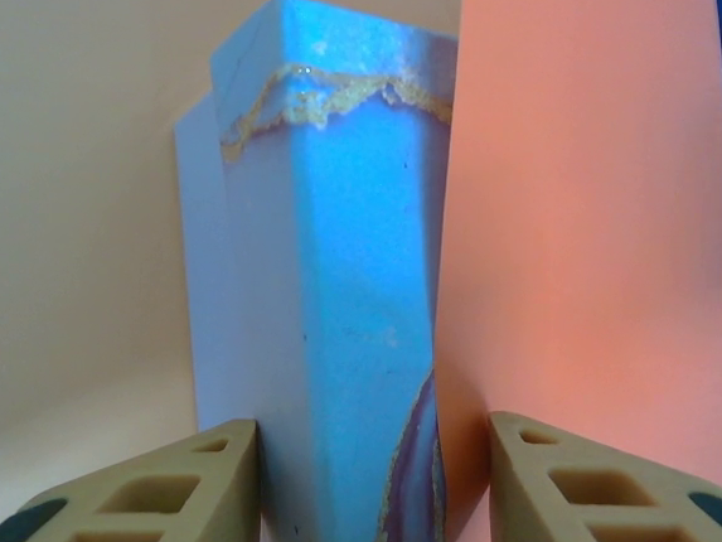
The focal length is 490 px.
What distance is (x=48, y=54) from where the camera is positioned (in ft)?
0.35

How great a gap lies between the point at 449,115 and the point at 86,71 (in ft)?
0.29

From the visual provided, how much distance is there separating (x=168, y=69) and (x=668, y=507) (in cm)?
13.3

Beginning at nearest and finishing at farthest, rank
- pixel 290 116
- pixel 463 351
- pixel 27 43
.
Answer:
1. pixel 290 116
2. pixel 463 351
3. pixel 27 43

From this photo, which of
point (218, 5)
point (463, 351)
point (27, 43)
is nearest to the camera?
point (463, 351)

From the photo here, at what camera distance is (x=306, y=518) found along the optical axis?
7.2 cm

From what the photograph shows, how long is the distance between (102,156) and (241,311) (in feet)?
0.19

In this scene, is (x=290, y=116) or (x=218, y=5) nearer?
(x=290, y=116)

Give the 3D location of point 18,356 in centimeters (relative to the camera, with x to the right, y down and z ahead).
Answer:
(-7.4, 1.8, 10.7)

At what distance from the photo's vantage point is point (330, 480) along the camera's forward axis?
6.9 cm

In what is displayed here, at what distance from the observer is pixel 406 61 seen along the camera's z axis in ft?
0.25

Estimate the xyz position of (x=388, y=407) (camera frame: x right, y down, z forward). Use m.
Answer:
(0.004, 0.021, 0.074)

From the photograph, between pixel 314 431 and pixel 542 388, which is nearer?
pixel 314 431

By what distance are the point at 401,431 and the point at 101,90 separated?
0.10m

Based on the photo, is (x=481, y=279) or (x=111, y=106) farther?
(x=111, y=106)

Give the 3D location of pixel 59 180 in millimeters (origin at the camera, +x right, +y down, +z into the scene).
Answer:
(-68, -20, 110)

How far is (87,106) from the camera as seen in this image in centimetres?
11.3

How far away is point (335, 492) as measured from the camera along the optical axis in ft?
0.23

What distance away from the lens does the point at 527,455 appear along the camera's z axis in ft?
0.24

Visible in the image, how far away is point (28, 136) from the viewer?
107 mm

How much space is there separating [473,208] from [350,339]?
34mm

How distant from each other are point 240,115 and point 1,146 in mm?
63

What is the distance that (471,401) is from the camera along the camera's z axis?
0.285ft
